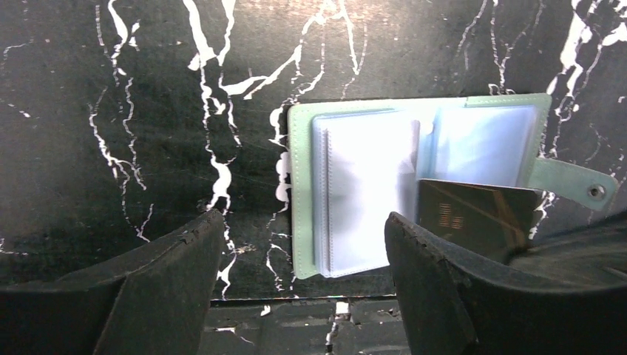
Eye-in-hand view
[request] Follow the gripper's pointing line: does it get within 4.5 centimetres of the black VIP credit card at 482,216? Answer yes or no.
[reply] no
